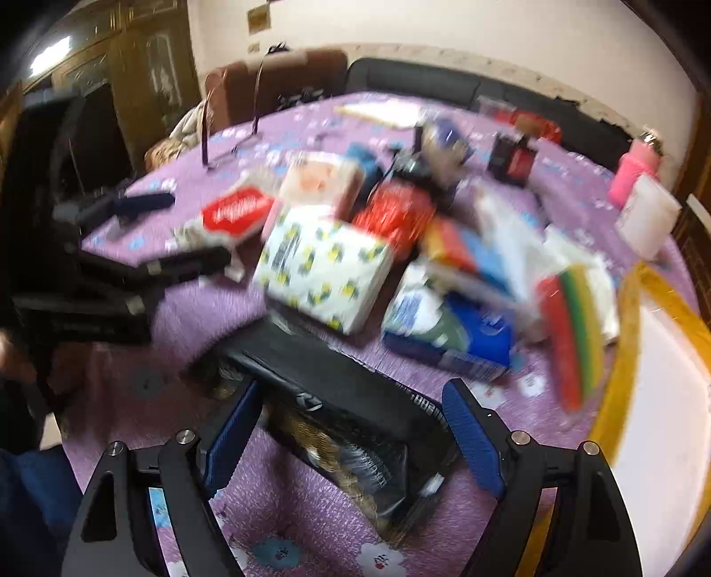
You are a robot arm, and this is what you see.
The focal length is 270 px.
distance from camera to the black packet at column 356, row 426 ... 10.1 centimetres
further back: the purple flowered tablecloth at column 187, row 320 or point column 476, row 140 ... point column 476, row 140
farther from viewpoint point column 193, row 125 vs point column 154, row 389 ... point column 193, row 125
